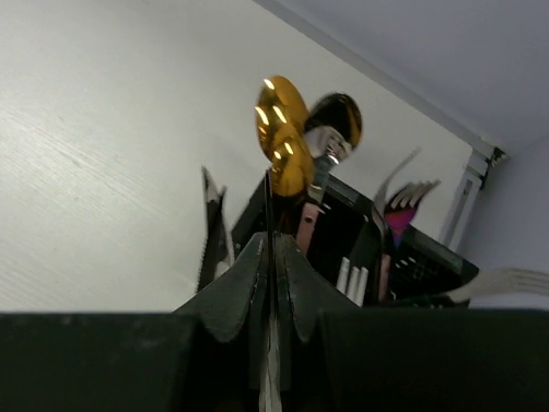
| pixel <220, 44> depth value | 0.504 m. |
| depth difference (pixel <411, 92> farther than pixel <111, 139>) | 0.127 m. |
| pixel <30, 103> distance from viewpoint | 0.425 m. |
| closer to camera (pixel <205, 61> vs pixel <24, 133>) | Pixel <24, 133>. |
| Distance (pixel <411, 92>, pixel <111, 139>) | 0.381 m. |
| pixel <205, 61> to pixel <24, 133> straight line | 0.206 m. |
